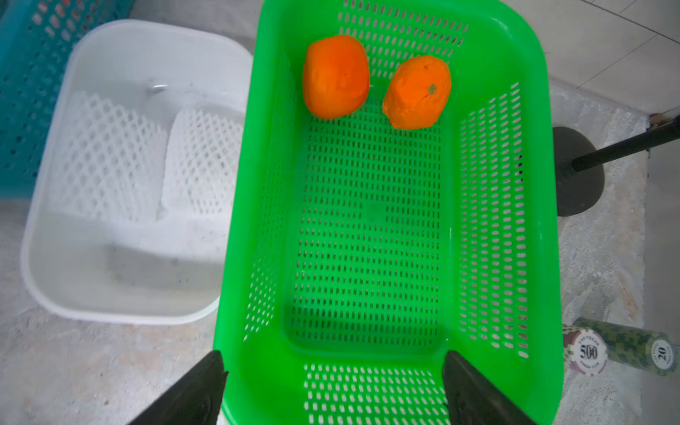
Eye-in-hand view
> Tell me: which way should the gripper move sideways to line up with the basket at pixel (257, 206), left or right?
Left
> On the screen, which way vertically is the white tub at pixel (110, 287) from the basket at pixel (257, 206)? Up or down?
Down
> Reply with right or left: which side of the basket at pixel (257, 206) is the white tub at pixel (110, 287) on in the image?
Left
